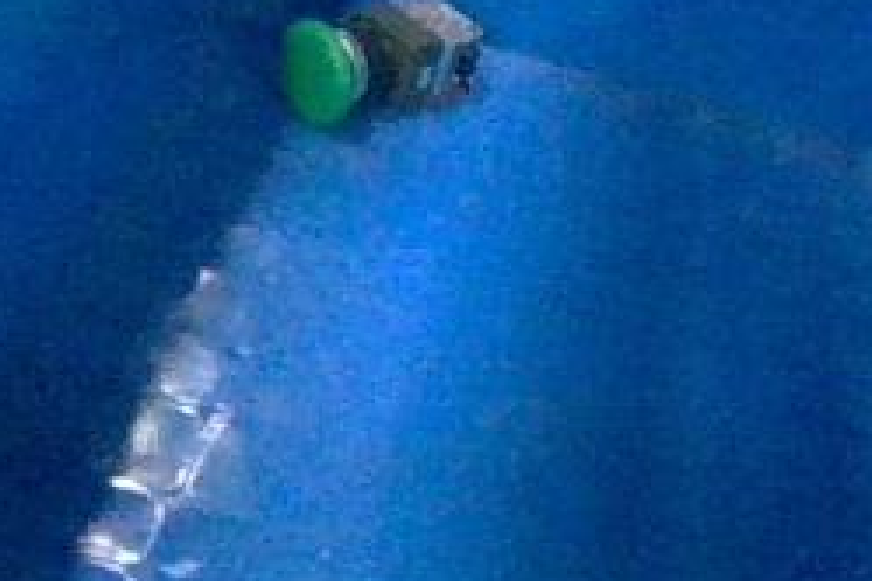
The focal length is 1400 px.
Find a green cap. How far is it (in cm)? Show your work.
Position in the image: (320, 68)
Opposite edges: (323, 22), (323, 124)
Span in pixels = 124 - 22 = 102 px
Physical span ≈ 3.7 cm
Distance from the camera = focal length × physical span / span in pixels = 1400 × 3.7 / 102 = 50.8 cm
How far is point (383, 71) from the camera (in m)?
0.543
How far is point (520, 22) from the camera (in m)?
0.584
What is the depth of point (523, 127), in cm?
55.2
